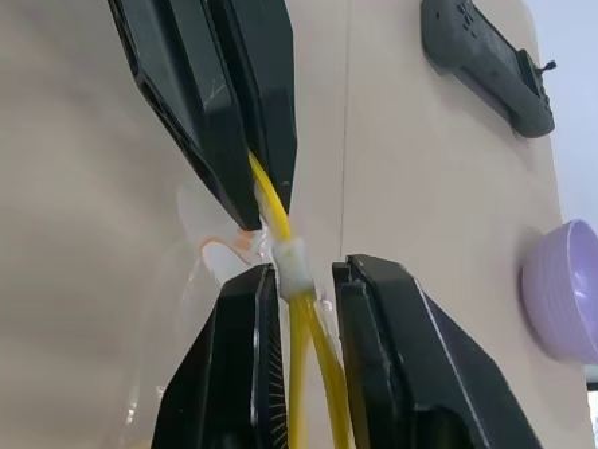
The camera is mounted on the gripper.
What depth would a depth sensor at the camera report for point column 219, row 98?
A: 34 cm
B: 10 cm
C: 61 cm
D: 19 cm
B: 10 cm
Can you tell how far point column 323, row 23 is from the camera?
A: 35 cm
B: 21 cm
C: 12 cm
A: 35 cm
Check: point column 144, row 53 nearer than 23 cm to camera?
A: No
B: Yes
B: Yes
Tell me if point column 38, row 223 is nearer to the camera than 30 cm.
A: Yes
B: No
A: Yes
Need to know the nearer one: point column 270, row 61 or point column 534, row 213.
A: point column 270, row 61
B: point column 534, row 213
A: point column 270, row 61
Quick check: how far is point column 219, row 98 from point column 472, row 369?
A: 7 cm
B: 3 cm
A: 7 cm
Where along the depth axis is point column 472, row 369, counting from the camera?
A: 1 cm
B: 2 cm
C: 4 cm
D: 7 cm
D: 7 cm
